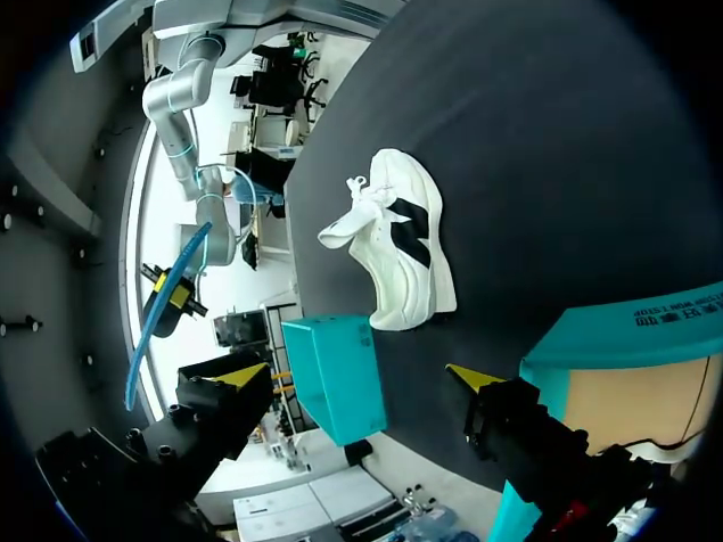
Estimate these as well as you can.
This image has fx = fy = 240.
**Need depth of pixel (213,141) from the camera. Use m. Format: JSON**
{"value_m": 2.91}

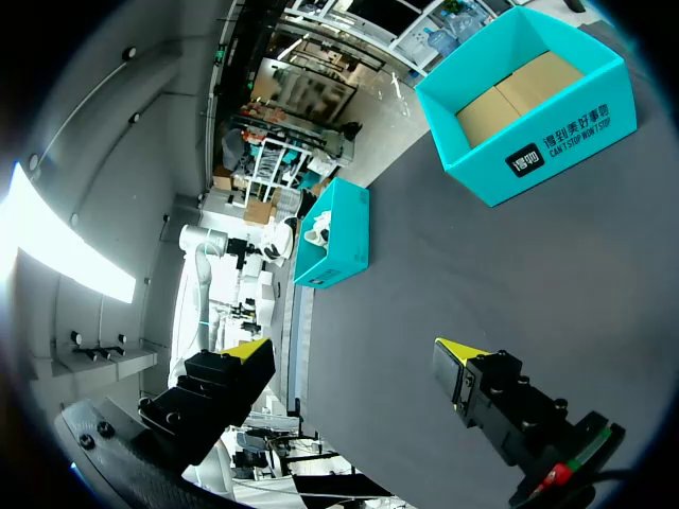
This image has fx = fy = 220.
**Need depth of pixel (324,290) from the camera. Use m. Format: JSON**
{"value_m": 0.97}

